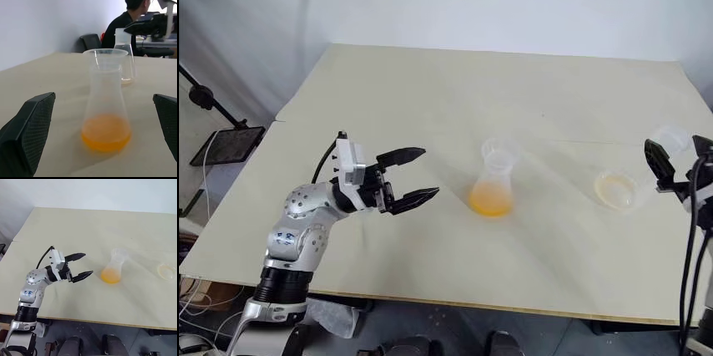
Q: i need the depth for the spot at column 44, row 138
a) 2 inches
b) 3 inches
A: b)
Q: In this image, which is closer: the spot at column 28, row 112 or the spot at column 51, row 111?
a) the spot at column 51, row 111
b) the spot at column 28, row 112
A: b)
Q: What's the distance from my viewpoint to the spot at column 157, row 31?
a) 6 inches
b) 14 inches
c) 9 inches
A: b)
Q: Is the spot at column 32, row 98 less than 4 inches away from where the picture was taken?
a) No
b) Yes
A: b)
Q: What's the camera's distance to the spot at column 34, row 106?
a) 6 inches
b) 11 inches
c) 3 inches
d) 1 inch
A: c)
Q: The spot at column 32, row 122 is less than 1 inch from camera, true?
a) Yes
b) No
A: b)
